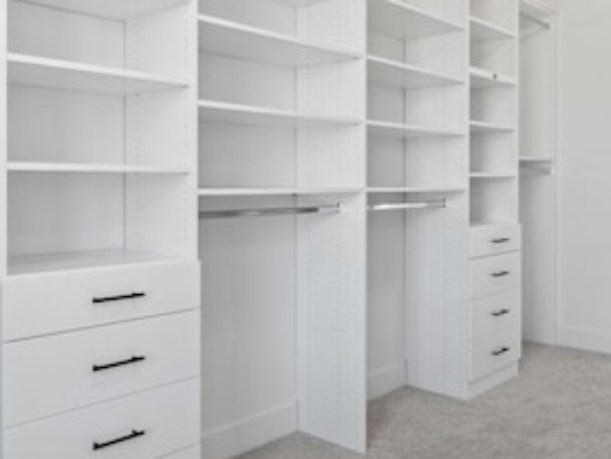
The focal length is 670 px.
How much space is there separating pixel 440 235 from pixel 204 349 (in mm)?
1466

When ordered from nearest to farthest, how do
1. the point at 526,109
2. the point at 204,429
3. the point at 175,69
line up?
the point at 175,69
the point at 204,429
the point at 526,109

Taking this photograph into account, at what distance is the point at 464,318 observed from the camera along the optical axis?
11.4 feet

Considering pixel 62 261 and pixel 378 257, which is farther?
pixel 378 257

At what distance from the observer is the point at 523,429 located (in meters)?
3.11

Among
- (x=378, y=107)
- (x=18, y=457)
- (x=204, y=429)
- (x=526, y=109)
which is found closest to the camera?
(x=18, y=457)

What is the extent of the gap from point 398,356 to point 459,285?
55cm

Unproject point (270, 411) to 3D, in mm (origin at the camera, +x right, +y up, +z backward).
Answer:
(-154, -785, -2994)

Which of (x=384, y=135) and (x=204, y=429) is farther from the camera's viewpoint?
(x=384, y=135)

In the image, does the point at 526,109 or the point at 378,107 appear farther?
the point at 526,109

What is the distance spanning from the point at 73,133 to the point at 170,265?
22.4 inches

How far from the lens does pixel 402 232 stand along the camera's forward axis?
12.2 ft

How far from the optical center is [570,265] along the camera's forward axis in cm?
454

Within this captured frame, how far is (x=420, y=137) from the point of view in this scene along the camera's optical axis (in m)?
3.54

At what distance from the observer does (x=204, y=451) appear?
271 centimetres

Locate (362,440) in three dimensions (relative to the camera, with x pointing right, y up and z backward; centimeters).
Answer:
(24, -86, -284)

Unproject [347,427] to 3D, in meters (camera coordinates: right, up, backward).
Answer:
(0.18, -0.82, -2.90)

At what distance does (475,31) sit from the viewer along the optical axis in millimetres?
3693

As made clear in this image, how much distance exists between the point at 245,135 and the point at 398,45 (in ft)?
4.07

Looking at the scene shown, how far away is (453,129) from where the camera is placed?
3.35m

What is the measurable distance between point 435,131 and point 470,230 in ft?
1.98

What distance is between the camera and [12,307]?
1.66 meters

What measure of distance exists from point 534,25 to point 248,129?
2715mm
